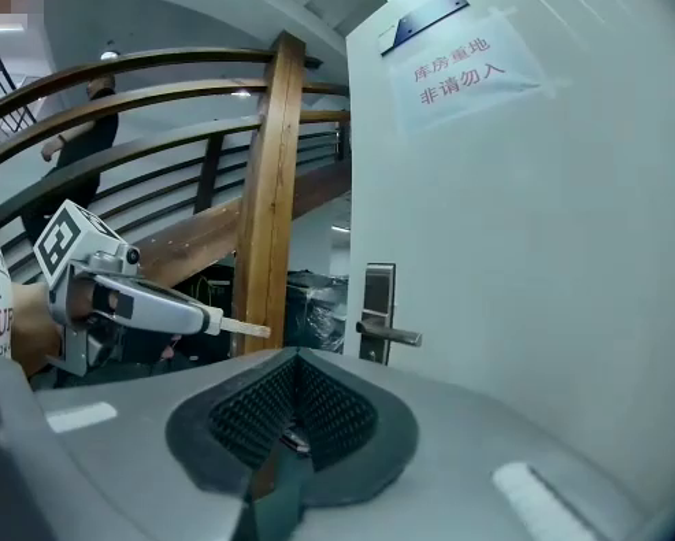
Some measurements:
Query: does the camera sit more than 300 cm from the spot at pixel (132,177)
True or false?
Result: False.
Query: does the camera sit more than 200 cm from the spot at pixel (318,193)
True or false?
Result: False.
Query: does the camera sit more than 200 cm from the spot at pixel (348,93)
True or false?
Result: False.
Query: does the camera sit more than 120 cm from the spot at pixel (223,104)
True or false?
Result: True.
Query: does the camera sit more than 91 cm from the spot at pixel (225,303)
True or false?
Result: True.
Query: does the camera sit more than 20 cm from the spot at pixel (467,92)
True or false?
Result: True.
